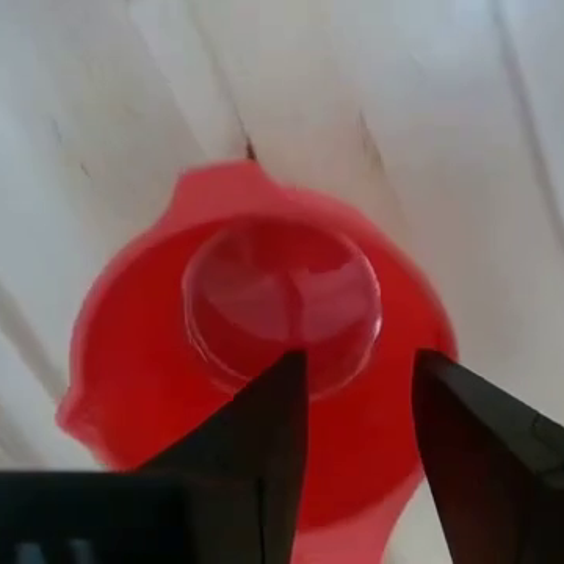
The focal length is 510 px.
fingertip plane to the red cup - 4.1 centimeters
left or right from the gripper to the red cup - left
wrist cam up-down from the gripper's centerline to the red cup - up by 0.8 centimeters
